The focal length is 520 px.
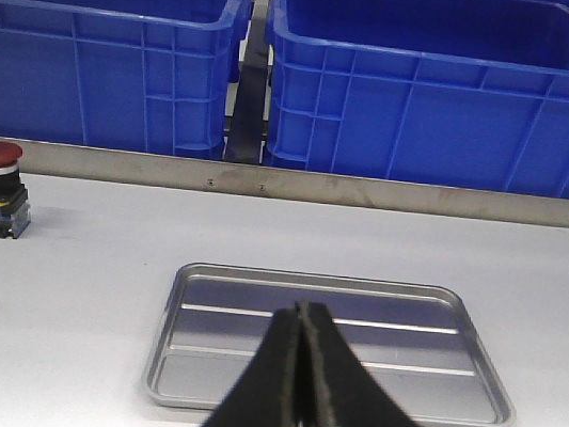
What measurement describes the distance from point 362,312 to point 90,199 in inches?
11.77

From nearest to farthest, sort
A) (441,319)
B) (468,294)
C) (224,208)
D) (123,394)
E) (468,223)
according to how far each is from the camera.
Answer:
(123,394) < (441,319) < (468,294) < (224,208) < (468,223)

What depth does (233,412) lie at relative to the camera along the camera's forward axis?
7.5 cm

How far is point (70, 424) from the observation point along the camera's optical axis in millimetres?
307

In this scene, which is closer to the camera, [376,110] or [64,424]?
[64,424]

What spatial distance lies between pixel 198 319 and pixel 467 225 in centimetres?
33.4

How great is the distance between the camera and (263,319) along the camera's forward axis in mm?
403

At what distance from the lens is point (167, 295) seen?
1.380ft

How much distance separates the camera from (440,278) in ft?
1.60

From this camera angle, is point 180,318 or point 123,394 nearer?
point 123,394

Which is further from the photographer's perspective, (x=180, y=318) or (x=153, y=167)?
(x=153, y=167)

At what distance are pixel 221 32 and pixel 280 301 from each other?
260mm

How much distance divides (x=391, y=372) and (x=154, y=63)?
0.36m

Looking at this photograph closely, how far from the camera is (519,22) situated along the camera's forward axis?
78.3cm

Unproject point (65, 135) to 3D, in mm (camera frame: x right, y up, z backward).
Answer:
(-234, 84, -569)

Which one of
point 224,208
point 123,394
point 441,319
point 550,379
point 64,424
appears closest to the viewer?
point 64,424

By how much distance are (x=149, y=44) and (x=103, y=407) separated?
0.33 metres

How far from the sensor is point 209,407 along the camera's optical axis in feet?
1.06

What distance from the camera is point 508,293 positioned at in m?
0.48

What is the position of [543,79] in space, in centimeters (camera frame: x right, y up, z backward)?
(25.5, 13.2, -51.5)

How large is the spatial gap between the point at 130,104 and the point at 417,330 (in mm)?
357

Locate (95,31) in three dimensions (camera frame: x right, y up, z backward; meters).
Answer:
(-0.178, 0.172, -0.498)

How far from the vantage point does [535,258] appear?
0.54 metres
